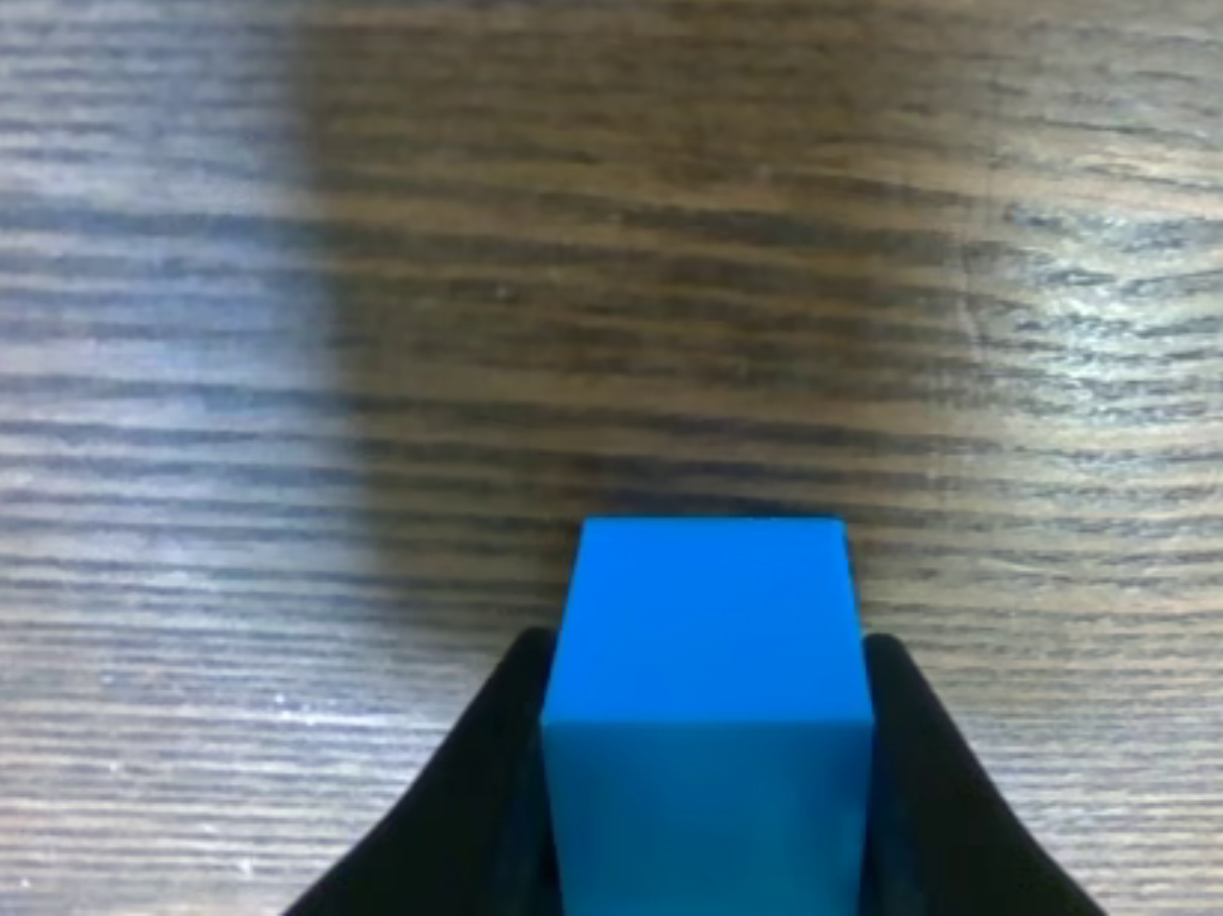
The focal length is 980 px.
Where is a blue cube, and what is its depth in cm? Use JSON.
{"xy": [706, 703], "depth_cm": 7.5}
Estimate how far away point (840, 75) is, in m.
0.078
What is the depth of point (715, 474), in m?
0.094
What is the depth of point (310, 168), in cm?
8.1
